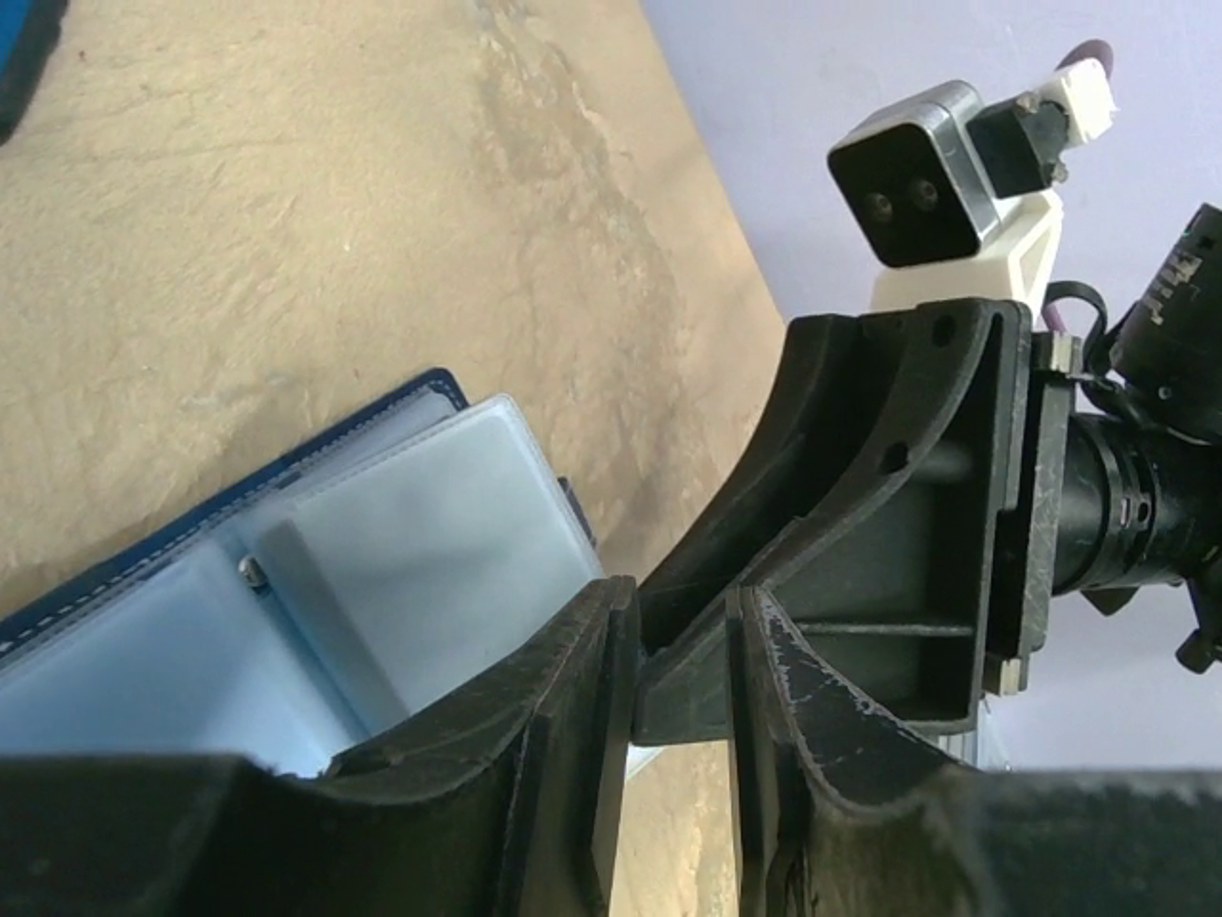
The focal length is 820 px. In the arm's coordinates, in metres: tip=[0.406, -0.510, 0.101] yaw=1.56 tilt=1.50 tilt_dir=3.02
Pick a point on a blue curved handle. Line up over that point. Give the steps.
Blue curved handle: pixel (4, 42)
Going straight down, the gripper lands at: (378, 682)
Offset right in the picture ≈ -0.113 m
Offset up in the picture ≈ 0.069 m
Picture right, in the arm's axes = (cos(yaw), sin(yaw)) = (cos(1.56), sin(1.56)) = (0.011, 1.000)
Picture up, in the arm's axes = (-sin(yaw), cos(yaw)) = (-1.000, 0.011)
Move = offset right × picture right + offset up × picture up = -0.113 × (0.011, 1.000) + 0.069 × (-1.000, 0.011) = (-0.070, -0.112) m
Goal = tip + move = (0.406, -0.510) + (-0.070, -0.112) = (0.336, -0.622) m
Length of the move = √((-0.070)² + (-0.112)²) = 0.132 m
Lined up to begin with (within 0.02 m)? 0.132 ≥ 0.02, so no
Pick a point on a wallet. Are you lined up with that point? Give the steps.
Wallet: pixel (348, 583)
Going straight down, the gripper lands at: (378, 682)
Offset right in the picture ≈ -0.026 m
Offset up in the picture ≈ 0.009 m
Picture right, in the arm's axes = (cos(yaw), sin(yaw)) = (cos(1.56), sin(1.56)) = (0.011, 1.000)
Picture up, in the arm's axes = (-sin(yaw), cos(yaw)) = (-1.000, 0.011)
Move = offset right × picture right + offset up × picture up = -0.026 × (0.011, 1.000) + 0.009 × (-1.000, 0.011) = (-0.009, -0.026) m
Goal = tip + move = (0.406, -0.510) + (-0.009, -0.026) = (0.397, -0.536) m
Length of the move = √((-0.009)² + (-0.026)²) = 0.028 m
Lined up (within 0.02 m)? 0.028 ≥ 0.02, so no
